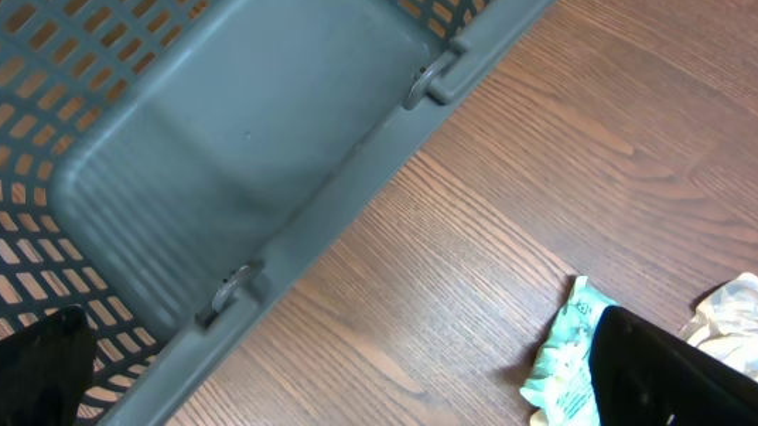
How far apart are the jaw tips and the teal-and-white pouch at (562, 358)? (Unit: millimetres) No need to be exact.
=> 344
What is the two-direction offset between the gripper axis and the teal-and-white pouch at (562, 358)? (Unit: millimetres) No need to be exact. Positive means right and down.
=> [190, 217]
